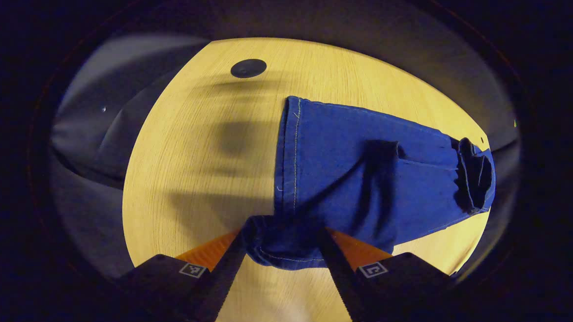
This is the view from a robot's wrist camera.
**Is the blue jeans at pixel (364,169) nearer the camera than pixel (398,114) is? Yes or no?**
Yes.

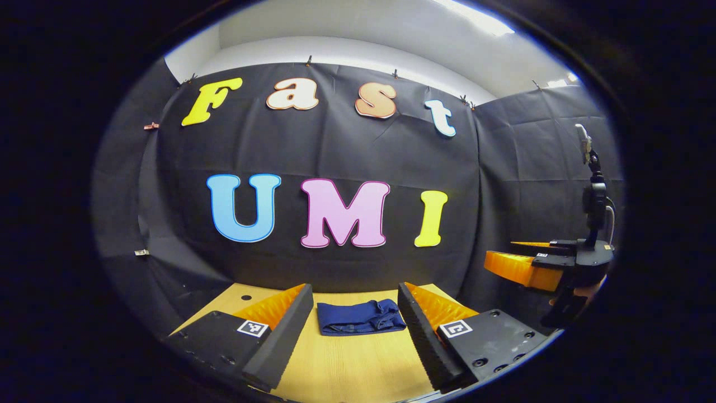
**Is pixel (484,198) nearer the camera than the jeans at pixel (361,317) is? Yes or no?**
No.

